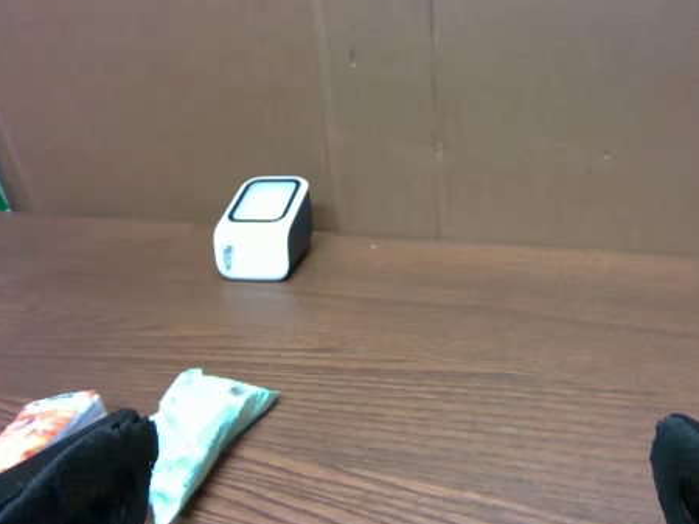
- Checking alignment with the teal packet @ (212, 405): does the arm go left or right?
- left
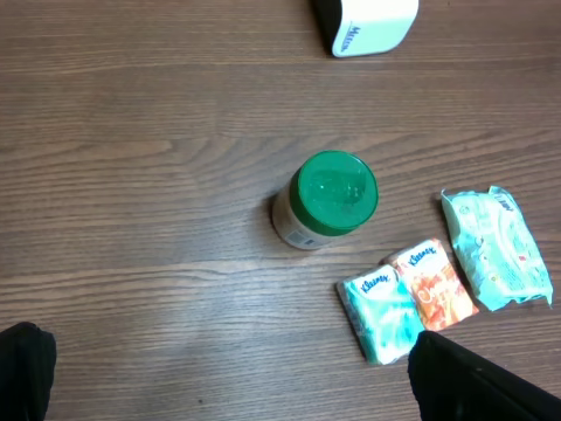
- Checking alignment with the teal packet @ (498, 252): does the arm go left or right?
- right
